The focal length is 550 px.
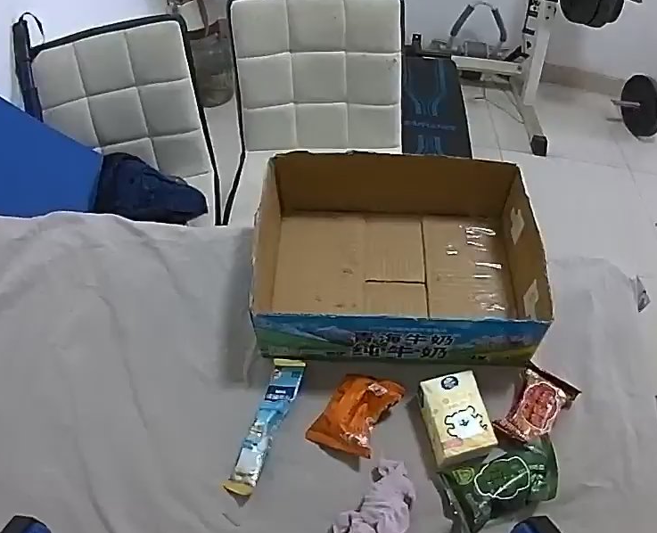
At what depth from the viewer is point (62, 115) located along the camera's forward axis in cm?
113.9

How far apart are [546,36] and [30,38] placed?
1.808m

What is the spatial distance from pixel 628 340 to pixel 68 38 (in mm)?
1222

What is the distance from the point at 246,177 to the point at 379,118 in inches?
13.81

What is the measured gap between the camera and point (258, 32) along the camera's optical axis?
3.778ft

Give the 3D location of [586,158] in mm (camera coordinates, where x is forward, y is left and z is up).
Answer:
(2021, -1039, 470)

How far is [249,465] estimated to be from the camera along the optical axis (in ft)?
1.780

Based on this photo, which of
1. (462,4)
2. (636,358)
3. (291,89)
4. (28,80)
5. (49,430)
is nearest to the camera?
(49,430)

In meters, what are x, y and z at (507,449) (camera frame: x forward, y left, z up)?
(0.563, -0.204, -0.197)

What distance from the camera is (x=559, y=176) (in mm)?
1939

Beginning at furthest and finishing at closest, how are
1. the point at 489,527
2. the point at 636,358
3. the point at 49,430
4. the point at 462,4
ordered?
1. the point at 462,4
2. the point at 636,358
3. the point at 49,430
4. the point at 489,527

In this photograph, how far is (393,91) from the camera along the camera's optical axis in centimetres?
124.6

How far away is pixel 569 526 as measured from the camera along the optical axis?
0.507 meters

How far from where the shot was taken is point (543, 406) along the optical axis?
575mm

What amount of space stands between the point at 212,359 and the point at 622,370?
52.7cm

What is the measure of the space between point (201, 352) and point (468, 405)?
321 millimetres

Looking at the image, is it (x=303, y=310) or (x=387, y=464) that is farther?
(x=303, y=310)

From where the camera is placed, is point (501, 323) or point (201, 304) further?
point (201, 304)

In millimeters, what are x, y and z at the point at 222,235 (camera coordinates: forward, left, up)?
(766, 149, 45)

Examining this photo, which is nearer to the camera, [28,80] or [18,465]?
[18,465]

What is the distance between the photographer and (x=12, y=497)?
1.695 ft

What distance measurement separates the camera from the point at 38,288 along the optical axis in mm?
708

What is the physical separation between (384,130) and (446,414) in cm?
90.5
